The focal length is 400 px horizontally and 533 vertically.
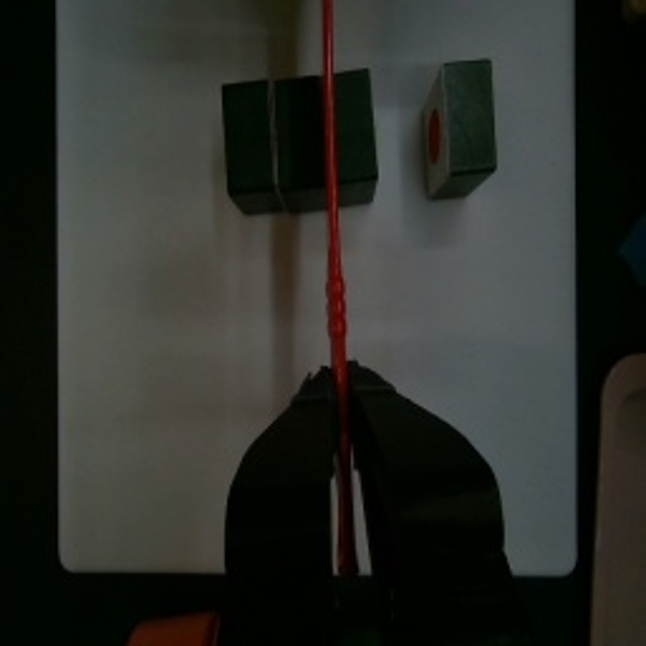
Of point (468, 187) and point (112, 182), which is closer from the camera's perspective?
point (468, 187)

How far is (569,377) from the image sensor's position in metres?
0.204

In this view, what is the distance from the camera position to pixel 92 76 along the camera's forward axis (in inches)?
8.10

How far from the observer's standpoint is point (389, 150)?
20.3 cm

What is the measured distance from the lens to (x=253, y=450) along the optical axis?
0.087 meters

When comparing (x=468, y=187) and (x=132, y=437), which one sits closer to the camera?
(x=468, y=187)

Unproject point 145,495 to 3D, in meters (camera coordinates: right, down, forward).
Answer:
(-0.096, 0.069, 0.209)

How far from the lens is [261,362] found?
207 millimetres

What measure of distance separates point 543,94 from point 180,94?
0.618 feet

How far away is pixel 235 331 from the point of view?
20.7cm

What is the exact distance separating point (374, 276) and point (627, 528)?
16.6 cm

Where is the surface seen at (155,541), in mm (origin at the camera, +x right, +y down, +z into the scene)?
(-91, 87, 209)

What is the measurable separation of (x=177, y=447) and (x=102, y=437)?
1.62 inches

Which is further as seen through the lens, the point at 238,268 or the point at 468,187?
the point at 238,268

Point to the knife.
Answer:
(331, 203)

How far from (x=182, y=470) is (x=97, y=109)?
150mm

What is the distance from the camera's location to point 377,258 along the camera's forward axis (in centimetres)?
20.4

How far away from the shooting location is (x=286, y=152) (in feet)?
0.563
